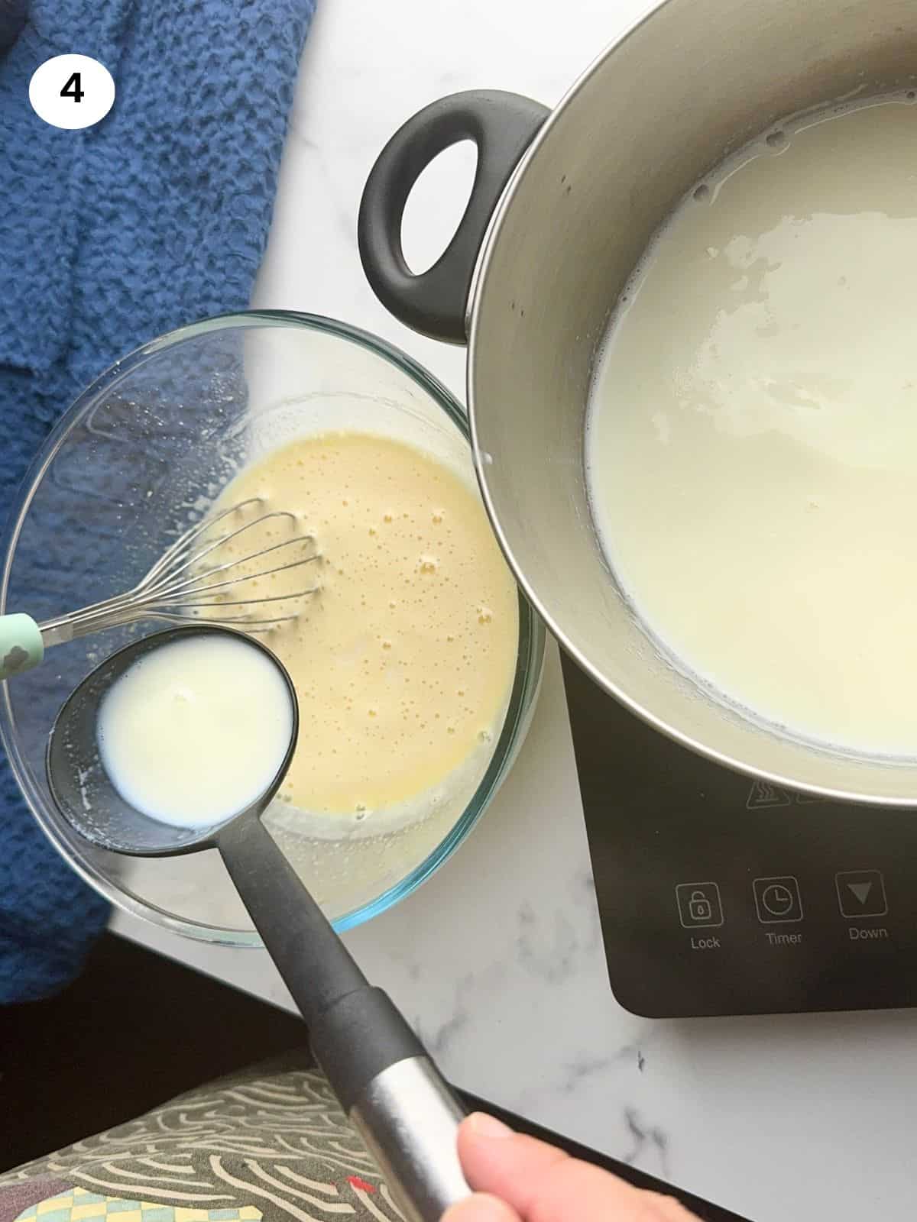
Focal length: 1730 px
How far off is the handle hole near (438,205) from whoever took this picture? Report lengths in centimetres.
Approx. 67.9 centimetres.
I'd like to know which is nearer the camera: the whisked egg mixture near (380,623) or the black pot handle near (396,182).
The black pot handle.
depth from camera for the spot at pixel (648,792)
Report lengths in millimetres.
Approx. 636 millimetres.
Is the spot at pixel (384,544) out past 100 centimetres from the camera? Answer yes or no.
No.
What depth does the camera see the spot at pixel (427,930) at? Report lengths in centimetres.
Approx. 66.8 centimetres.
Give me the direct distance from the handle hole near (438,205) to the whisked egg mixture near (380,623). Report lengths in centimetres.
Approx. 16.6 centimetres.
